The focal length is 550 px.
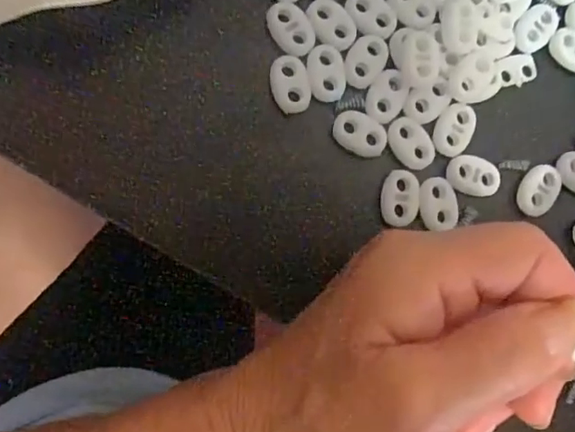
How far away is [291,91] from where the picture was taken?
0.711 ft

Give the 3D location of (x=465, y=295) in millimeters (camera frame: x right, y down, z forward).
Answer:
(50, 22, 154)

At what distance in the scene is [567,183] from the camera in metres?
0.234

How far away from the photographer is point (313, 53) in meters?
0.220

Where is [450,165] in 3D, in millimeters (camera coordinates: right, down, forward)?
(68, -21, 228)

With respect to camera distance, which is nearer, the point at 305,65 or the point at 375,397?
the point at 375,397

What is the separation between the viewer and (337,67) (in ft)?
0.724

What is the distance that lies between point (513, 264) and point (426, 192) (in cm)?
7.0

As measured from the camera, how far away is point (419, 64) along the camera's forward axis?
0.716 ft

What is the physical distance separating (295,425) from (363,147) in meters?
0.113

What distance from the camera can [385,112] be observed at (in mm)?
223

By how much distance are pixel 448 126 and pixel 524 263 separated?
8.4 centimetres

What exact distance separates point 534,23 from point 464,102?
5.0 cm

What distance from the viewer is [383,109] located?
0.737ft

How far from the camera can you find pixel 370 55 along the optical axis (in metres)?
0.223

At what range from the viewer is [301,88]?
217 millimetres

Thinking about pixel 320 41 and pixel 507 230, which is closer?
pixel 507 230

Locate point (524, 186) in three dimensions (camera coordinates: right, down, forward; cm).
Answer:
(10.0, -1.2, 23.1)

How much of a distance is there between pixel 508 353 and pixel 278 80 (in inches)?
5.12

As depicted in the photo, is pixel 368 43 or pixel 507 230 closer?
pixel 507 230

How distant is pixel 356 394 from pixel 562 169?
149mm
